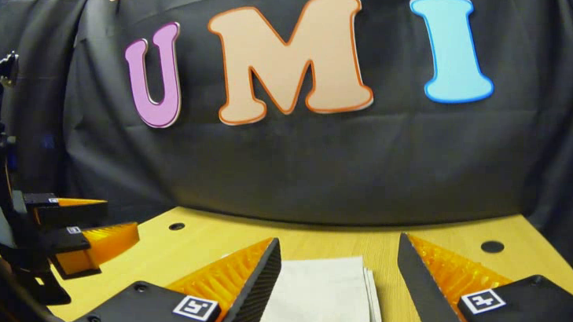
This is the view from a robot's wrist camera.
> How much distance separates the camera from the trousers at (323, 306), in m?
0.34
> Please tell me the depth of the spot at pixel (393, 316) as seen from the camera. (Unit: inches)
12
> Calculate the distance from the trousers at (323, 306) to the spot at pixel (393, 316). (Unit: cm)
12
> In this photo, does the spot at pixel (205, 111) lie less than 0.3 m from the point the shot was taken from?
no
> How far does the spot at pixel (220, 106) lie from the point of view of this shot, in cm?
57
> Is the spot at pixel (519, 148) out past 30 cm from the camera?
yes
